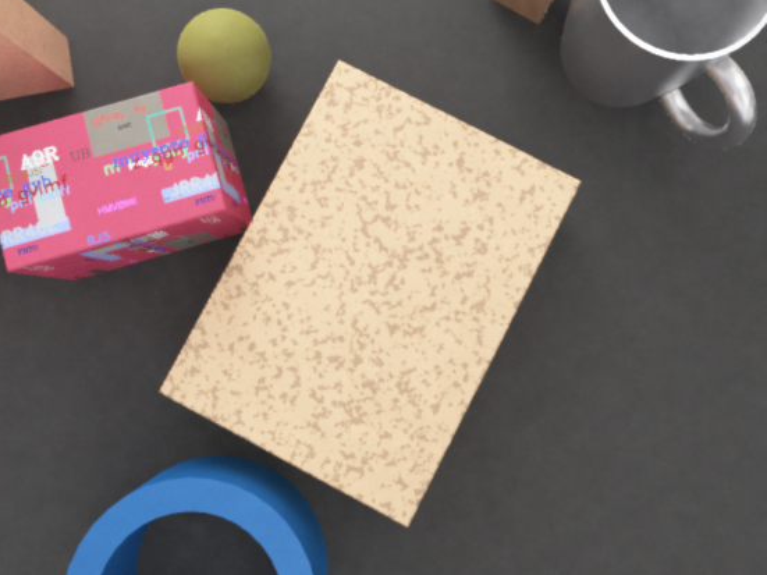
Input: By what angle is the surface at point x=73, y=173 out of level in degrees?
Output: 0
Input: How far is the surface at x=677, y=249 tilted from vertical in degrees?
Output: 90
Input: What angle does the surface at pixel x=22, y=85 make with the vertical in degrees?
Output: 0
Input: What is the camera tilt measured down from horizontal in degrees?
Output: 88
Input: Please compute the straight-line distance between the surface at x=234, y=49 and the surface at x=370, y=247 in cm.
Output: 10.6
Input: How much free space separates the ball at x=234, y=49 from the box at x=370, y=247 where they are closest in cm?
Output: 3.2
